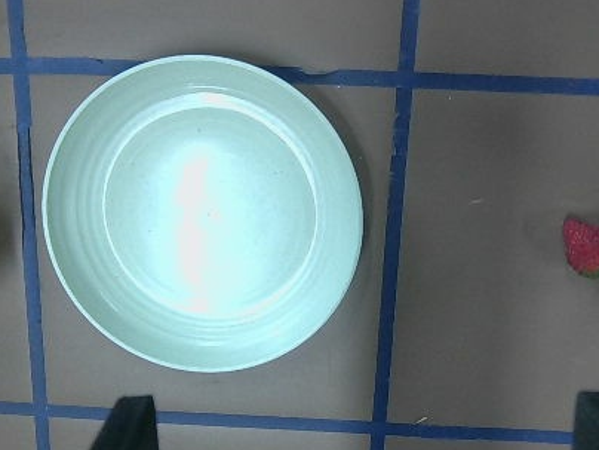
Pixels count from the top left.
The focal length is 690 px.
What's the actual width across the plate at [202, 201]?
Approx. 19.2cm
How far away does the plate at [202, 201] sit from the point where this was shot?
Approx. 43.5cm
